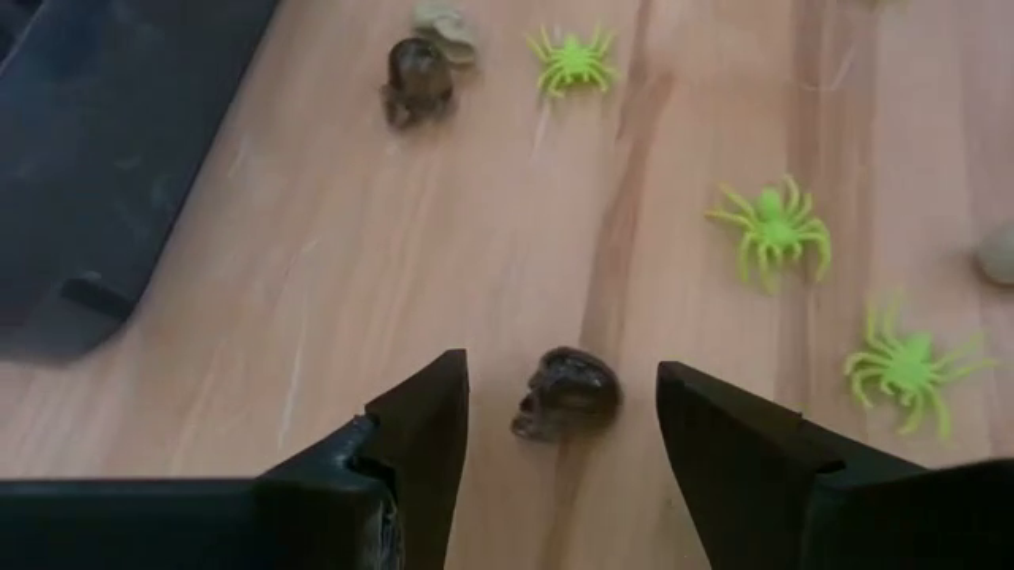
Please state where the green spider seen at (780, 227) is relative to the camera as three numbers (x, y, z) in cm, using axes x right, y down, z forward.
(7.0, -1.6, 13.3)
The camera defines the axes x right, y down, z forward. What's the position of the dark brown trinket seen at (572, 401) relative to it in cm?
(1.3, 2.4, 11.2)
